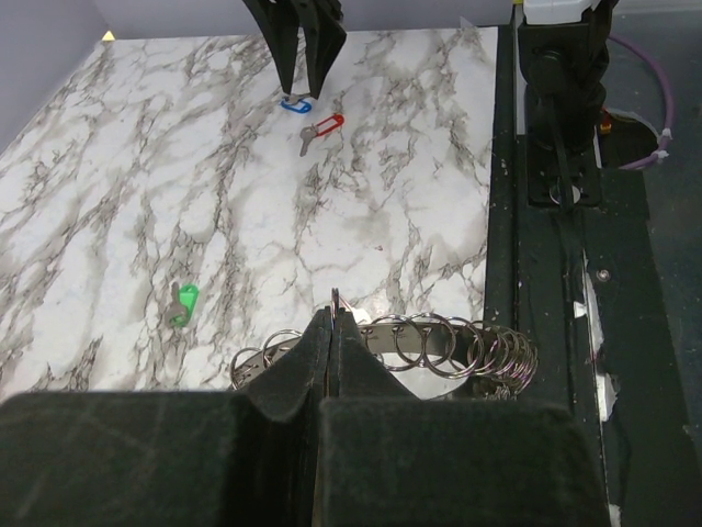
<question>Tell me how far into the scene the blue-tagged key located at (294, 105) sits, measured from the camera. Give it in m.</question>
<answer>About 0.599 m from the camera.</answer>
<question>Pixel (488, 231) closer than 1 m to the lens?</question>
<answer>yes</answer>
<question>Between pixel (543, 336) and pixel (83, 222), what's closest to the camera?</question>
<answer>Pixel (543, 336) is nearer.</answer>
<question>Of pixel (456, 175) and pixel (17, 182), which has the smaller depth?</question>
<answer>Pixel (456, 175).</answer>
